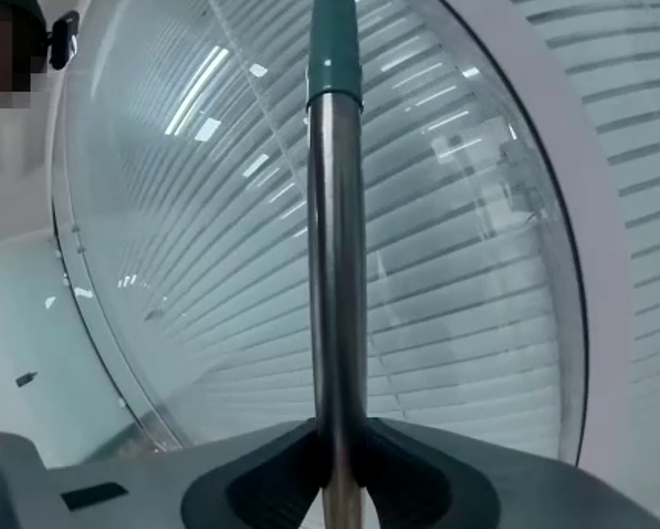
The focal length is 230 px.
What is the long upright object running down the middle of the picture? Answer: It is a shiny metal pole with a green section at its top.
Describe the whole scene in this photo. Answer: A wide-angle wrist or gripper camera looks out at a large glass panel with slatted blinds behind it, and bright lights are reflected in the glass. A metal pole with a green upper part stands upright in the center, between the dark fingers of a gripper at the bottom. Pale walls or frames surround the glass.
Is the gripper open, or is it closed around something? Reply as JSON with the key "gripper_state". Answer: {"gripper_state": "closed around something"}
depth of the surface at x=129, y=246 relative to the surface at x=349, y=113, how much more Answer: Approximately 31.2 centimeters.
